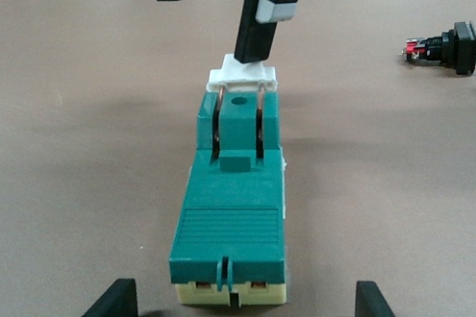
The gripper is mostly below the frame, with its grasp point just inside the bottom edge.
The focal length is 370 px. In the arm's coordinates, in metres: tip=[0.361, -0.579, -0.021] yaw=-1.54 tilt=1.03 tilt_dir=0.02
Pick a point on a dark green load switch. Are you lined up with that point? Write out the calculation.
Dark green load switch: pixel (232, 207)
Where the gripper would land if lowered straight down: (245, 303)
Error right in the image ≈ -0.003 m
Error up in the image ≈ 0.019 m
Image right, in the arm's axes = (cos(yaw), sin(yaw)) = (cos(-1.54), sin(-1.54)) = (0.031, -1.000)
Image up, in the arm's axes = (-sin(yaw), cos(yaw)) = (1.000, 0.031)
Move = error right * image right + error up * image up = -0.003 * (0.031, -1.000) + 0.019 * (1.000, 0.031) = (0.019, 0.004) m
Goal = tip + move = (0.361, -0.579) + (0.019, 0.004) = (0.380, -0.575) m
Distance to move = sqrt(0.019^2 + 0.004^2) = 0.019 m
Lined up (within 0.02 m)? 0.019 < 0.02, so yes
